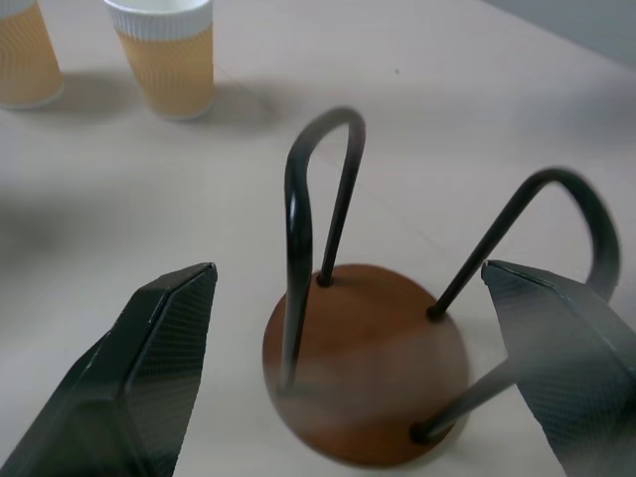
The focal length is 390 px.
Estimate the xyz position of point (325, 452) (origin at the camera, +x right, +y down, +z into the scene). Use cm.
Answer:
(0.5, 9.6, 17.4)

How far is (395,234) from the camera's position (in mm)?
257

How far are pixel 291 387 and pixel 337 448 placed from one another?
3.4 cm

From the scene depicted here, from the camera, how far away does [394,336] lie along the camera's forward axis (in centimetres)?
21.0

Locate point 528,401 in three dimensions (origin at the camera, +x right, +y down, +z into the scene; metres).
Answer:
(0.046, 0.035, 0.083)

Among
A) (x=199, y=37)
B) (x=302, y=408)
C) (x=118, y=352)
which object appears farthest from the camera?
(x=199, y=37)

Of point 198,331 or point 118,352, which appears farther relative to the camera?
point 198,331

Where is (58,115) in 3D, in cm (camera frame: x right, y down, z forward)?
(-20.1, -9.7, 30.6)

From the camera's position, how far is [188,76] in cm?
28.5

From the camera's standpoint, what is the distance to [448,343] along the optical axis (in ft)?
0.697

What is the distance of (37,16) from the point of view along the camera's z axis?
10.85 inches

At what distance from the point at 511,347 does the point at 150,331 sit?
0.254 ft

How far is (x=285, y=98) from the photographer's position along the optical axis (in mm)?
347

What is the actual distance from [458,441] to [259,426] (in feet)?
0.301

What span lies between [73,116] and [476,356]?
0.333 m

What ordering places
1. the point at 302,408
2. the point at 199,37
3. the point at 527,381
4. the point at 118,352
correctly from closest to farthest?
the point at 118,352 → the point at 527,381 → the point at 302,408 → the point at 199,37

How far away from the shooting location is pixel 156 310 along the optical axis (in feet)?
0.230

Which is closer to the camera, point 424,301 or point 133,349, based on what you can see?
point 133,349

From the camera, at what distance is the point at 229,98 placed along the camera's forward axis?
1.111ft

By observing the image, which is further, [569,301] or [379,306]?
[379,306]

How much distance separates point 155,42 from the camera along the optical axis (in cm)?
25.9

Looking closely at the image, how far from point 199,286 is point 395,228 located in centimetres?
18.9

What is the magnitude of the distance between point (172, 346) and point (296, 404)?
0.127m
